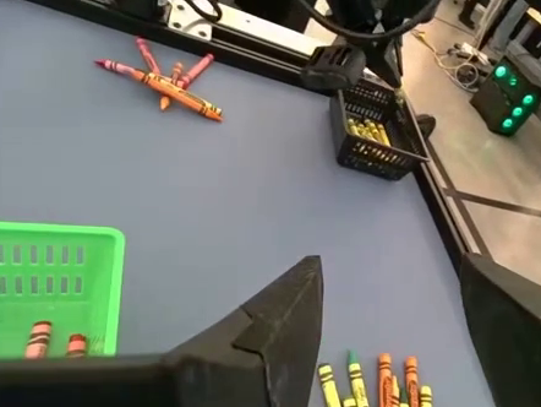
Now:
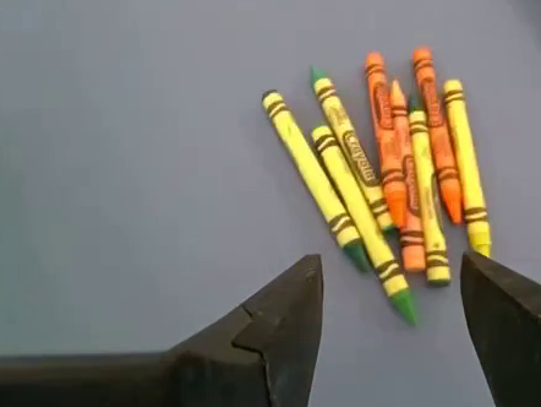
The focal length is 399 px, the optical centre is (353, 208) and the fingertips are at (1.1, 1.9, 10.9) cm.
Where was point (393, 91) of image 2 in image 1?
[393, 384]
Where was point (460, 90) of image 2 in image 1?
[429, 394]
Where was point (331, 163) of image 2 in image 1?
out of view
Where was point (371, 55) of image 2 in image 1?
[384, 355]
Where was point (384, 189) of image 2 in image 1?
out of view
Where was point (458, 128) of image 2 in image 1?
out of view
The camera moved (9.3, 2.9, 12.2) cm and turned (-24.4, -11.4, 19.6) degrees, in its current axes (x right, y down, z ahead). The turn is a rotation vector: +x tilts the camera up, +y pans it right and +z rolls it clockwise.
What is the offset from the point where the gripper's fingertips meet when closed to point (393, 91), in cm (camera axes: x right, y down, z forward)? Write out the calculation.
In image 1: (393, 384)
Lens distortion: small
Without the rotation = (393, 384) rotated by (24.4, 11.4, -19.6) degrees = (497, 174)
Shift in x = 497 - 393 = 104 px
Pixels from centre = 497 - 353 = 144 px
Depth = (focal length × move right - pixels from centre × move ahead) / shift = (399 × 9.3 - 144 × 12.2) / 104 = (3710.7 - 1756.8) / 104 = 1953.9 / 104 = 18.8 cm
Right of the camera = (x - centre x) × depth / focal length = (393 - 353) × 18.8 / 399 = 1.9 cm
Down from the camera = (y - centre y) × depth / focal length = (91 - 208) × 18.8 / 399 = -5.5 cm
Offset = (right, down, depth) - fingertips = (1.9, -5.5, 18.8) - (1.1, 1.9, 10.9) = (0.8, -7.4, 7.9) cm
Would the fingertips close on that exact spot? no
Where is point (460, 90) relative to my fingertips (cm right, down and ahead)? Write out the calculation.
In image 1: (429, 394)
Lens distortion: small
Without the rotation = (429, 394) rotated by (24.4, 11.4, -19.6) degrees = (535, 172)
Shift in y = 172 - 90 = 82 px
Pixels from centre = 172 - 208 = -36 px
Depth = (focal length × move down - pixels from centre × move ahead) / shift = (399 × 2.9 - (-36) × 12.2) / 82 = (1157.1 - (-439.2)) / 82 = 1596.3 / 82 = 19.5 cm
Right of the camera = (x - centre x) × depth / focal length = (460 - 353) × 19.5 / 399 = 5.2 cm
Down from the camera = (y - centre y) × depth / focal length = (90 - 208) × 19.5 / 399 = -5.8 cm
Offset = (right, down, depth) - fingertips = (5.2, -5.8, 19.5) - (1.1, 1.9, 10.9) = (4.1, -7.7, 8.6) cm
Would the fingertips close on that exact spot? no
